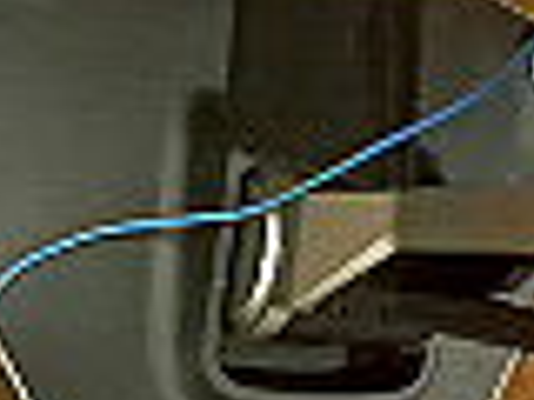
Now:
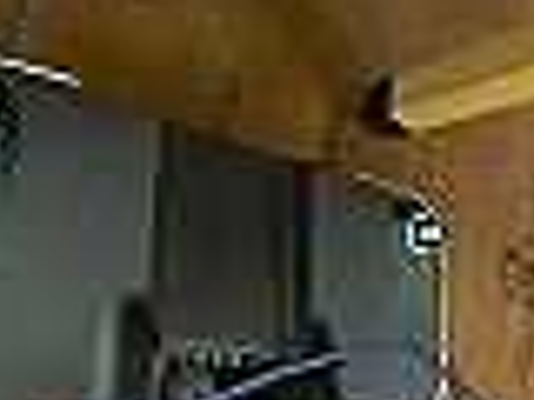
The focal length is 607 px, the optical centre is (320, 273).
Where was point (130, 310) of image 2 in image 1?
[204, 110]
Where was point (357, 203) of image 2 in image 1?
[475, 22]
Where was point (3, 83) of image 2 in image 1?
out of view
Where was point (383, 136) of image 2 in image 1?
out of view
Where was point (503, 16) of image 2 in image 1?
out of view
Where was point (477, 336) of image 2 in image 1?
out of view
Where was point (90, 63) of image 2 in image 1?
out of view
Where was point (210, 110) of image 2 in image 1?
out of view
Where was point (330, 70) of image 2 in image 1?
out of view
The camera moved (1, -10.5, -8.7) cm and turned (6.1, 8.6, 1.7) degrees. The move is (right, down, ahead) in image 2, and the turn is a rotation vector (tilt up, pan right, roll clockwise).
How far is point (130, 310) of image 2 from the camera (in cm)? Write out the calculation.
Match in image 1: (204, 110)
Lens distortion: small
Without the rotation = (204, 110) rotated by (-6.1, -8.6, -1.7) degrees = (106, 177)
Parallax in y = 177 − 310 = -133 px
Pixels from centre = 177 − 273 = -96 px
Depth = (focal length × move down − pixels from centre × move ahead) ÷ parallax = (607 × (-10.5) − (-96) × (-8.7)) ÷ (-133) = (-6373.5 − 835.2) ÷ (-133) = -7208.7 ÷ (-133) = 54.2 cm
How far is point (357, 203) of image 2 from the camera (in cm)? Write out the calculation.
Match in image 1: (475, 22)
Lens distortion: small
Without the rotation = (475, 22) rotated by (-6.1, -8.6, -1.7) degrees = (371, 97)
Parallax in y = 97 − 203 = -106 px
Pixels from centre = 97 − 273 = -176 px
Depth = (focal length × move down − pixels from centre × move ahead) ÷ parallax = (607 × (-10.5) − (-176) × (-8.7)) ÷ (-106) = (-6373.5 − 1531.2) ÷ (-106) = -7904.7 ÷ (-106) = 74.6 cm
